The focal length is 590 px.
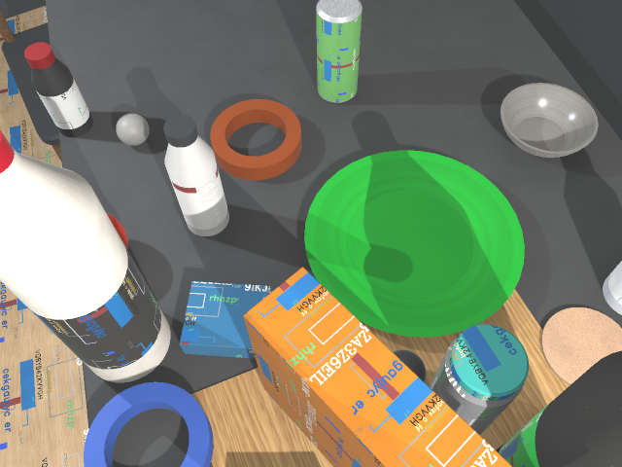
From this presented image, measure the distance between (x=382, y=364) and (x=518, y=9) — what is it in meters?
0.68

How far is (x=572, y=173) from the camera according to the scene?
709 mm

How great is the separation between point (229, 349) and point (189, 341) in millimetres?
41

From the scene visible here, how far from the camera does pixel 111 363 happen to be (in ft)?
1.77

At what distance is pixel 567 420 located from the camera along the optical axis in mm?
343

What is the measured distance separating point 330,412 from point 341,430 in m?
0.02

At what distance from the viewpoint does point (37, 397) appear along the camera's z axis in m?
1.52

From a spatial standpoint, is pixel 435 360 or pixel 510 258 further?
pixel 510 258

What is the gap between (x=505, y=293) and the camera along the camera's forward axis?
60.6 centimetres

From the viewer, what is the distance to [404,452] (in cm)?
37.2

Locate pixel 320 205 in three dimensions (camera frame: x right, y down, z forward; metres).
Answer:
(0.011, -0.032, 0.670)

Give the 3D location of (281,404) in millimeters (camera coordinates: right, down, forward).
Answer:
(-28, 159, 548)

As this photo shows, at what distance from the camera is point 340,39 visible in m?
0.69

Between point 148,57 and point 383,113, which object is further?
point 148,57

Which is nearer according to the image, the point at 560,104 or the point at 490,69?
the point at 560,104

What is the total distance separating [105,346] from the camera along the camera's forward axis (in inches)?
19.98

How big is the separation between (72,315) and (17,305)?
4.515ft
